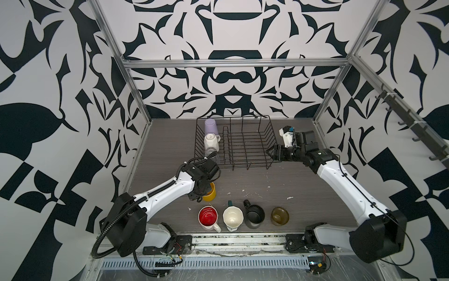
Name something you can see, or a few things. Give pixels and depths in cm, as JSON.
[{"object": "lavender plastic cup", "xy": [210, 124], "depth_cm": 99.5}, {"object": "clear glass cup", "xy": [208, 150], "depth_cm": 93.9}, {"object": "white ceramic mug", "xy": [210, 139], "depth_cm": 95.1}, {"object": "black wire dish rack", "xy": [245, 142], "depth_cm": 108.0}, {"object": "olive green glass cup", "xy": [280, 215], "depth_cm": 82.2}, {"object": "aluminium frame", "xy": [345, 63], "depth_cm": 94.6}]
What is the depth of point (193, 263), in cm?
71.5
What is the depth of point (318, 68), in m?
1.010
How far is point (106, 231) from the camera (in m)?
0.372
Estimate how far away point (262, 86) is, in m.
1.099
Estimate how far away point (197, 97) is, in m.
1.144
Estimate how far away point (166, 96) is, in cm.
113.7
